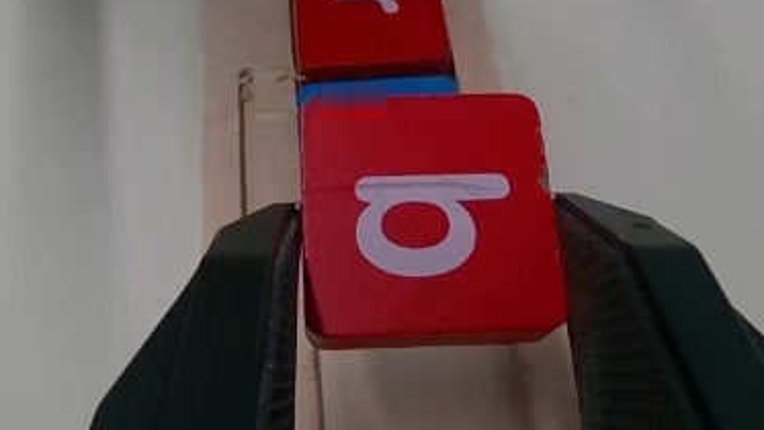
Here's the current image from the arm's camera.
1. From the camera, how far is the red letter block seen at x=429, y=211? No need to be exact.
Somewhere near 10 cm.
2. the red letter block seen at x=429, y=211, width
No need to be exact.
Around 3 cm across.
